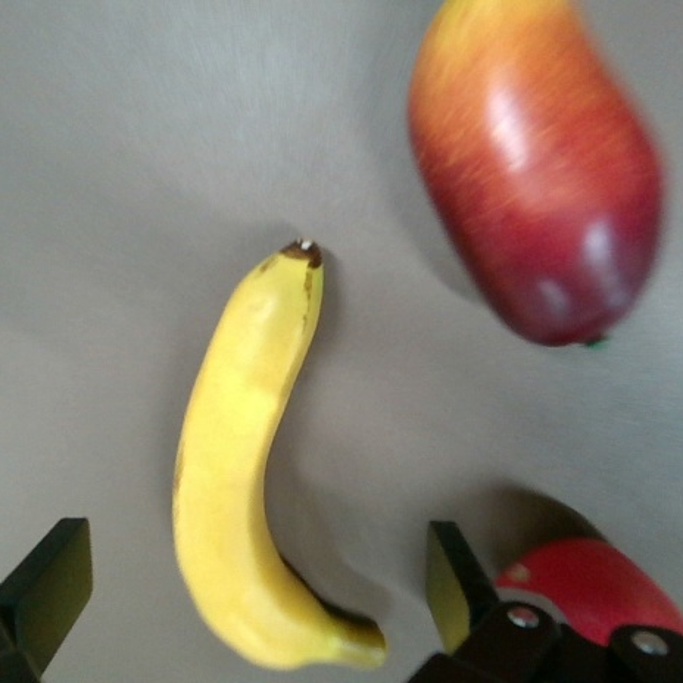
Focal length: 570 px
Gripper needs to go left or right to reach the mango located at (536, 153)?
The mango located at (536, 153)? right.
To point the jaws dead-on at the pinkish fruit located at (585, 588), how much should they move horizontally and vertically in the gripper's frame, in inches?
The alignment correction needed for the pinkish fruit located at (585, 588) in the tool frame is 4.5 inches to the right and 1.2 inches down.
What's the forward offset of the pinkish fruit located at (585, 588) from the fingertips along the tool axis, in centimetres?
3.4 centimetres from the fingertips.
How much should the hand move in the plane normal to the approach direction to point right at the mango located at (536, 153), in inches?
To line the gripper up with the mango located at (536, 153) in its own frame, it should move 3.2 inches to the right and 4.5 inches up.
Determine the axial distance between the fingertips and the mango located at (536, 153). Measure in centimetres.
1.1 centimetres more.
